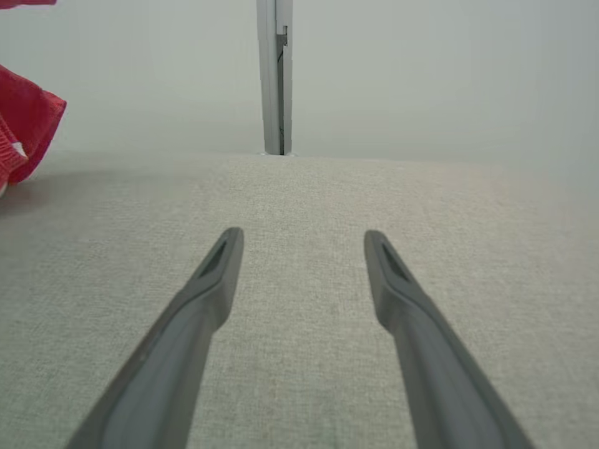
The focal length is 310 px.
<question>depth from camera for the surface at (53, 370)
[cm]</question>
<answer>16.5cm</answer>
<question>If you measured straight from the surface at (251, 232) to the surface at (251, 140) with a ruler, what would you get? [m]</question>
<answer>0.496m</answer>
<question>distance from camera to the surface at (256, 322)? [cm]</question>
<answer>19.0cm</answer>
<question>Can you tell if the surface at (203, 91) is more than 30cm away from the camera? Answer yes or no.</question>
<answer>Yes</answer>
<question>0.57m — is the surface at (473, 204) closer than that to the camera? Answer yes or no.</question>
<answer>Yes</answer>
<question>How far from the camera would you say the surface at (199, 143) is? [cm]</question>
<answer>72.4cm</answer>
